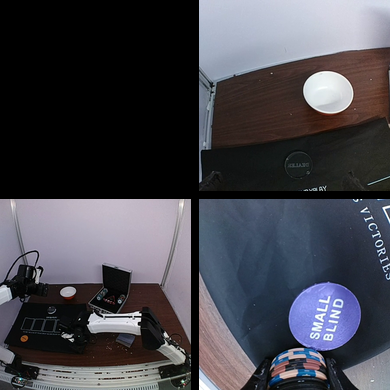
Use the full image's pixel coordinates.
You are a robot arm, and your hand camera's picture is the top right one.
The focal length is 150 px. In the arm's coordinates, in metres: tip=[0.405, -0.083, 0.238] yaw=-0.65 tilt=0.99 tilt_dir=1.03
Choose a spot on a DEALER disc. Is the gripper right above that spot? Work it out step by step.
DEALER disc: pixel (297, 164)
Where the gripper would land: (301, 186)
Error right in the picture: about -0.006 m
Error up in the picture: about 0.048 m
Picture right, in the arm's axes = (cos(yaw), sin(yaw)) = (cos(-0.65), sin(-0.65)) = (0.796, -0.605)
Picture up, in the arm's axes = (-sin(yaw), cos(yaw)) = (0.605, 0.796)
Move = error right * picture right + error up * picture up = -0.006 * (0.796, -0.605) + 0.048 * (0.605, 0.796) = (0.024, 0.042) m
New position = tip + move = (0.405, -0.083) + (0.024, 0.042) = (0.429, -0.041) m
Distance to move = sqrt(0.024^2 + 0.042^2) = 0.048 m
Lined up (within 0.02 m)? 0.048 >= 0.02, so no
